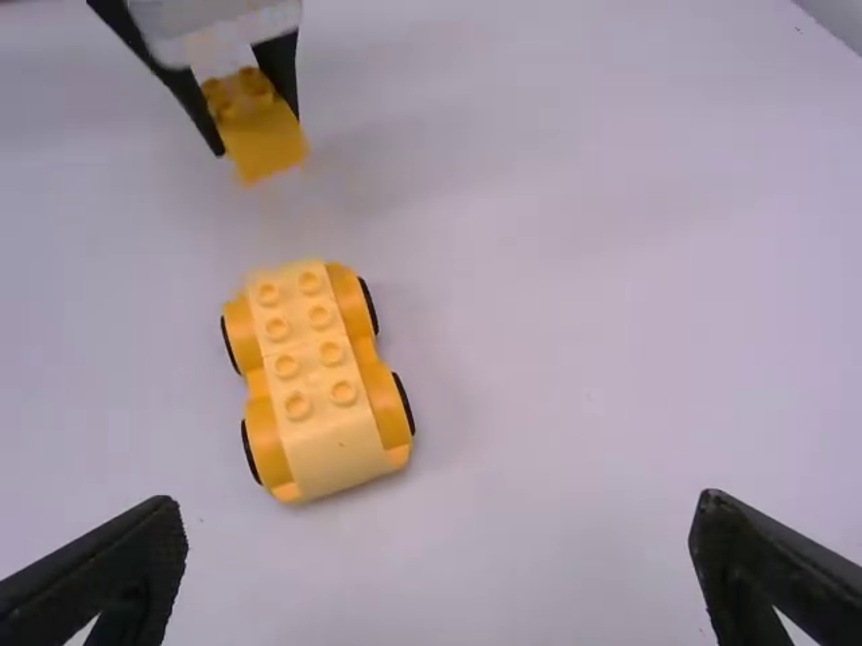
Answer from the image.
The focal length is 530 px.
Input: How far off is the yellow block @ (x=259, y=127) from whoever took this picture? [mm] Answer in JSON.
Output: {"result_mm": 215}
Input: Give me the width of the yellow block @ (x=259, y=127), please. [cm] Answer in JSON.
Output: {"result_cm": 3.0}
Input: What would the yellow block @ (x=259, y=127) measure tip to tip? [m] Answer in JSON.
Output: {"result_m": 0.042}
